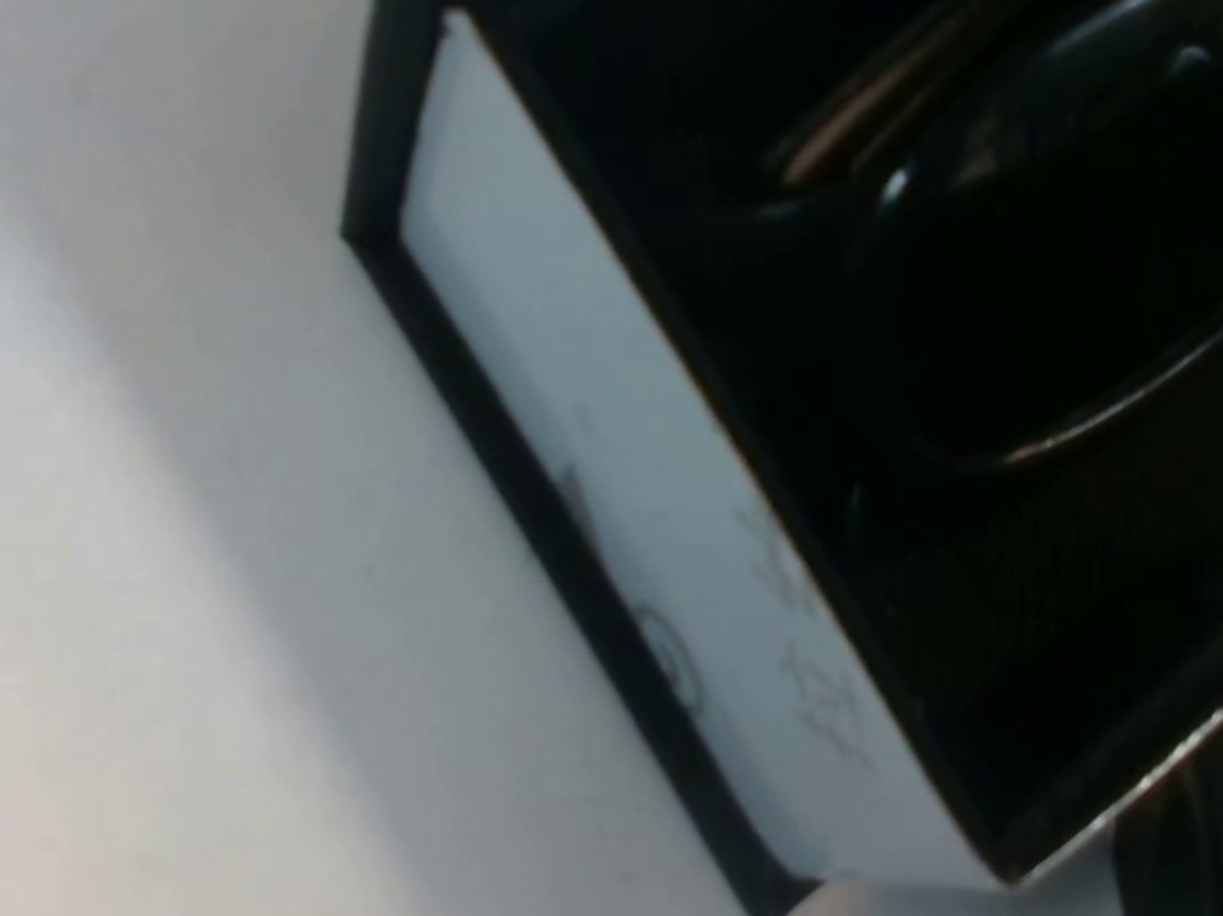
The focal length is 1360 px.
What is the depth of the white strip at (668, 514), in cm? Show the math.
Actual span ≈ 6.1 cm
Endpoints: (424, 108), (890, 881)
Span in pixels = √((890 − 424)² + (881 − 108)²) = 903 px
Distance = focal length × actual span ÷ span in pixels = 1360 × 6.1 ÷ 903 = 9.2 cm
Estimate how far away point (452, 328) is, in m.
0.110
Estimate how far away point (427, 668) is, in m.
0.105
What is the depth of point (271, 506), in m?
0.104
